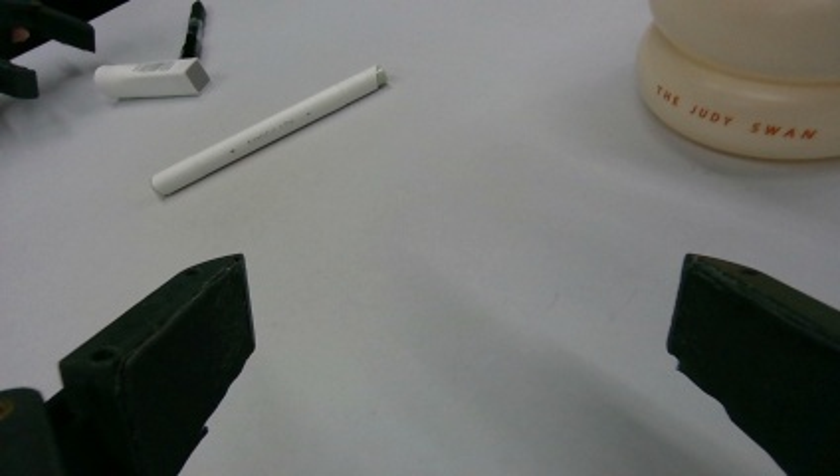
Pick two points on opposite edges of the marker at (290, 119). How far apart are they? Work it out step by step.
Actual span ~ 14.3 cm
Edges: (155, 188), (383, 73)
Span in the image = sqrt((383 - 155)**2 + (188 - 73)**2) = 255 px
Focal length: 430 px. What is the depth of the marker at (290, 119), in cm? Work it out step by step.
Distance = focal length * actual span / span in the image = 430 * 14.3 / 255 = 24.1 cm
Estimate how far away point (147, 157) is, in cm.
27.4
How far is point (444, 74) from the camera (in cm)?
25.3
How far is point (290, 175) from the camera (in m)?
0.227
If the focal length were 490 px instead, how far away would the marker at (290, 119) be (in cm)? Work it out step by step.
Distance = focal length * actual span / span in the image = 490 * 14.3 / 255 = 27.5 cm
